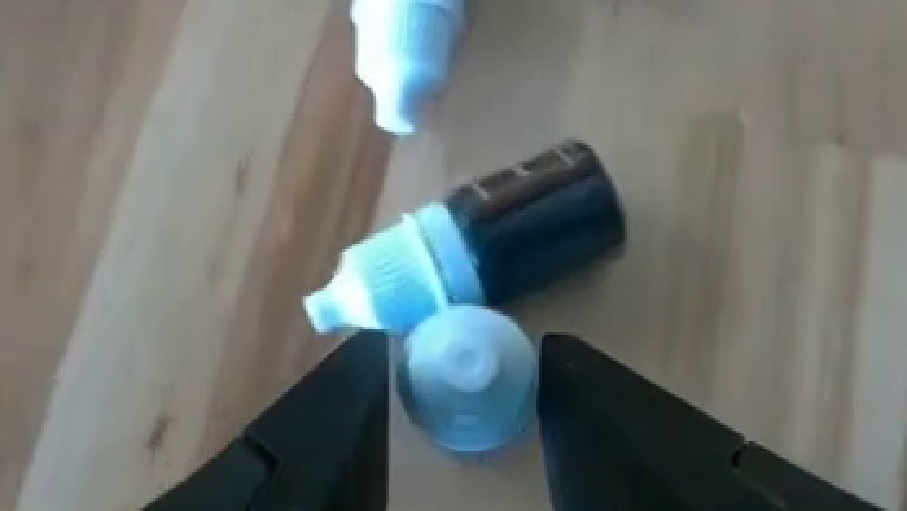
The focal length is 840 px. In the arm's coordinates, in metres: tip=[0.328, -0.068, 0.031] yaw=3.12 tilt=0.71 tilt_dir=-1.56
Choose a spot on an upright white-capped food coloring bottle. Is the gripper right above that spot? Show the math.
Upright white-capped food coloring bottle: at (467, 380)
Going straight down, the gripper lands at: (477, 376)
Error right in the picture ~ -0.001 m
Error up in the picture ~ 0.000 m
Picture right, in the arm's axes = (cos(yaw), sin(yaw)) = (cos(3.12), sin(3.12)) = (-1.000, 0.022)
Picture up, in the arm's axes = (-sin(yaw), cos(yaw)) = (-0.022, -1.000)
Move = error right * picture right + error up * picture up = -0.001 * (-1.000, 0.022) + 0.000 * (-0.022, -1.000) = (0.001, 0.000) m
Goal = tip + move = (0.328, -0.068) + (0.001, 0.000) = (0.329, -0.068) m
Distance to move = sqrt(0.001**2 + 0.000**2) = 0.001 m
Lined up (within 0.02 m)? 0.001 < 0.02, so yes
